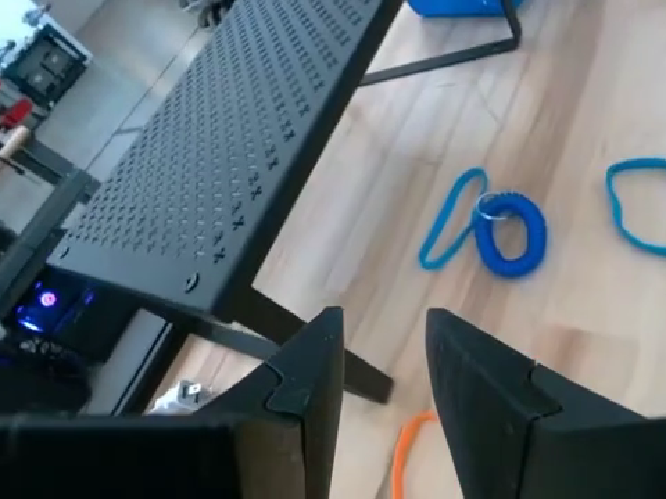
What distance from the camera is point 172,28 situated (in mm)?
4190

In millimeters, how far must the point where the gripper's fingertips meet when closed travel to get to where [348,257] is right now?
238

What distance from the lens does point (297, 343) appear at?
0.084 meters

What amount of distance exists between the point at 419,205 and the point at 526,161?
0.079 metres

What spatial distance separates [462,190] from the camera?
0.314 m

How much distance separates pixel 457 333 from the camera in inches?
3.47

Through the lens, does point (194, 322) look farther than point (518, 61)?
Yes

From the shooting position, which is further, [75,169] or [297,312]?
[75,169]

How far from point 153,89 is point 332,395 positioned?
171.21 inches

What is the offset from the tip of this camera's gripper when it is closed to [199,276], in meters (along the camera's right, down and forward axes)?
(-0.068, -0.009, 0.076)

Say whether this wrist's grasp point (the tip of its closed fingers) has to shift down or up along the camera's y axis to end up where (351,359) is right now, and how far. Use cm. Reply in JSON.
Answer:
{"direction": "down", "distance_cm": 3.7}

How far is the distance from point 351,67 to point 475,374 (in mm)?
175

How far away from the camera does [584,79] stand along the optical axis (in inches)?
11.95

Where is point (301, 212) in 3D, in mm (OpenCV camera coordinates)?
(-29, -34, 418)

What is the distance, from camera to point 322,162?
0.444m

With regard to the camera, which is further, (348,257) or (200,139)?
(348,257)

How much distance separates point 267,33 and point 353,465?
27.5 cm

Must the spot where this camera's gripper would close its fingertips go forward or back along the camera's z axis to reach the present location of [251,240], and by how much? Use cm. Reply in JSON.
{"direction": "forward", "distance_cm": 7.1}

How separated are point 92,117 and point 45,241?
269.9cm

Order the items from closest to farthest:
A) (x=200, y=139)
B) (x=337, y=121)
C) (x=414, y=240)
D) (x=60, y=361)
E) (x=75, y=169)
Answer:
1. (x=337, y=121)
2. (x=200, y=139)
3. (x=414, y=240)
4. (x=60, y=361)
5. (x=75, y=169)

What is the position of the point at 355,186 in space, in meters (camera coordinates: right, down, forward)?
(0.020, -0.055, 0.391)

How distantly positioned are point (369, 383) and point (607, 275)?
0.445 feet

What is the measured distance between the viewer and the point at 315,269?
361 millimetres

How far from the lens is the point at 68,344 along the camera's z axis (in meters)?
2.062

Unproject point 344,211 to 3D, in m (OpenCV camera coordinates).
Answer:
(0.010, -0.032, 0.381)

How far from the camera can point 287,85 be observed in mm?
235

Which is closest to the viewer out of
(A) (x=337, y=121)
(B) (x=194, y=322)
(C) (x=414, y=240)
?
(A) (x=337, y=121)
